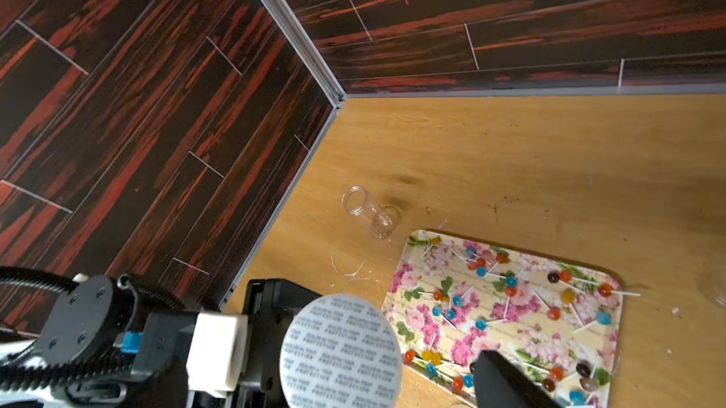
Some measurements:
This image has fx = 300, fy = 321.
(1) right of the claw: the flowered tray at pixel x=544, y=344? True or false?
Solution: True.
(2) If the gripper moves 9.6cm in the direction it points, is it still short of the flowered tray at pixel x=544, y=344, or not? True or false?
Solution: True.
